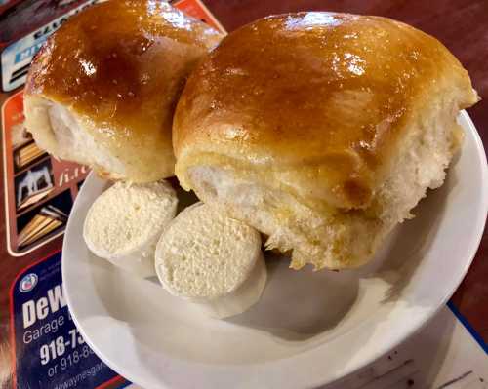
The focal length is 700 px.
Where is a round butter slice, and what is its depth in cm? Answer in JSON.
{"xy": [212, 261], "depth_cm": 29.4}
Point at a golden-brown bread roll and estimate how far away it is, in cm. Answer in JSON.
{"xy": [319, 129], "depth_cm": 23.8}
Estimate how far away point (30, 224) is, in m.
0.405
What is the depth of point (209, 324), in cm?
29.8
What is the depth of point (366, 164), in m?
0.236
